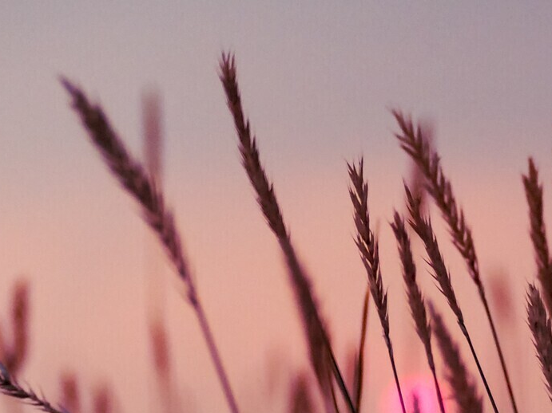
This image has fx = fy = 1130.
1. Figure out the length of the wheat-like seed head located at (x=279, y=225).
Around 0.095 metres
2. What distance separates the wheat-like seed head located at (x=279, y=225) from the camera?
Around 0.319 metres
